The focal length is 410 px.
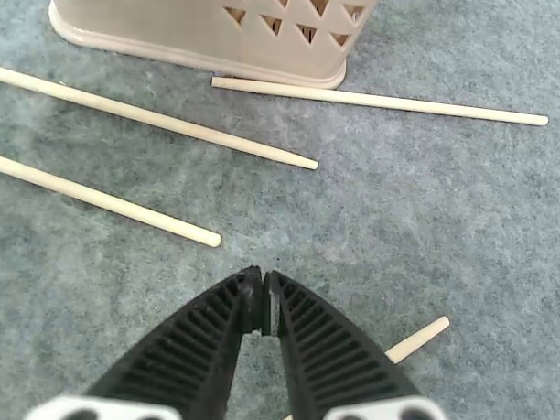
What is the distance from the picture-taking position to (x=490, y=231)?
19.0 cm

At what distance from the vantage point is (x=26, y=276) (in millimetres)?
155

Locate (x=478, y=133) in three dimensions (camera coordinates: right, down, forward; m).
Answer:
(0.100, -0.039, 0.210)

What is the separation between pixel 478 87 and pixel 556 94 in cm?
5.0

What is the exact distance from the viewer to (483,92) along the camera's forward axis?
0.22 m

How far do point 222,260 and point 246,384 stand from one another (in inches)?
1.87

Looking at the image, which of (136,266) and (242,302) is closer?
(242,302)

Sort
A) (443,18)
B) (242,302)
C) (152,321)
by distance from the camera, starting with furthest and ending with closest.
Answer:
(443,18) → (152,321) → (242,302)

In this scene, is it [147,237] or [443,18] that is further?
[443,18]

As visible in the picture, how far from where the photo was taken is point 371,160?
19.3cm

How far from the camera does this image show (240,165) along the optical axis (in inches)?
7.20

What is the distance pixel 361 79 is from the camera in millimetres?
208

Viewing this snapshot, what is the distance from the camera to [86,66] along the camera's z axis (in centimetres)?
18.8

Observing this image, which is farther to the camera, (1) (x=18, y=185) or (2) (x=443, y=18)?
(2) (x=443, y=18)

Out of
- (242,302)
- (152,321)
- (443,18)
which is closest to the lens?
(242,302)

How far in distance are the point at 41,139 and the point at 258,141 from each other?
0.09 metres

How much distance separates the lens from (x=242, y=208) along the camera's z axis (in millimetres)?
176

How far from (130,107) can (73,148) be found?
0.096 ft

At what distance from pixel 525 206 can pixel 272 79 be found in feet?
0.44

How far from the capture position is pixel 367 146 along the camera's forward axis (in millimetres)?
195

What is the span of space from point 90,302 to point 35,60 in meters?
0.11

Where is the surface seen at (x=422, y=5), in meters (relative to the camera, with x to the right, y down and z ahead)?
(0.081, -0.116, 0.236)

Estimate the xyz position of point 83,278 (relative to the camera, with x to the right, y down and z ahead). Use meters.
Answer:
(-0.074, 0.026, 0.158)
